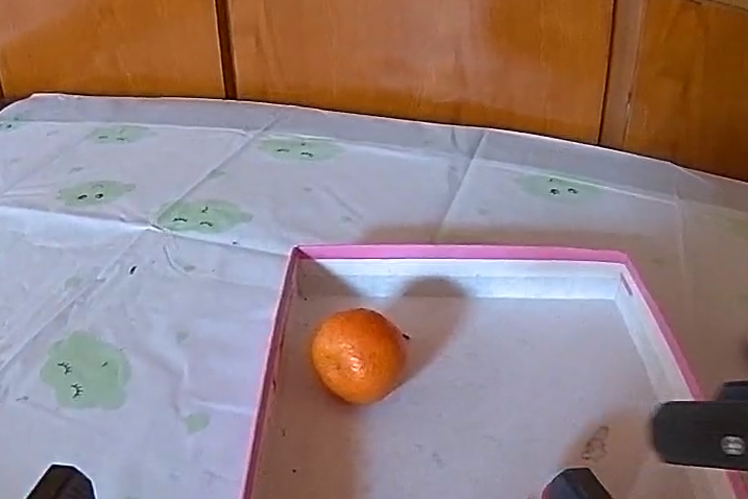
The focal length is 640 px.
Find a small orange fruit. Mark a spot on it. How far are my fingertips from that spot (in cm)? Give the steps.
Where the fingertips would meet: at (316, 460), depth ~ 13.1 cm
Small orange fruit: at (354, 350), depth ~ 26.6 cm
Forward = object depth - fingertip depth = 26.6 - 13.1 = 13.5 cm
Right of the fingertips ~ 1.5 cm
Down from the fingertips ~ -1.1 cm
Total distance = sqrt(forward**2 + right**2 + down**2) = sqrt(13.5**2 + 1.5**2 + (-1.1)**2) = 13.6 cm
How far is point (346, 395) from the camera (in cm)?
27.3
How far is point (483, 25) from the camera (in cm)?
51.2
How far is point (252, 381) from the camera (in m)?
0.305
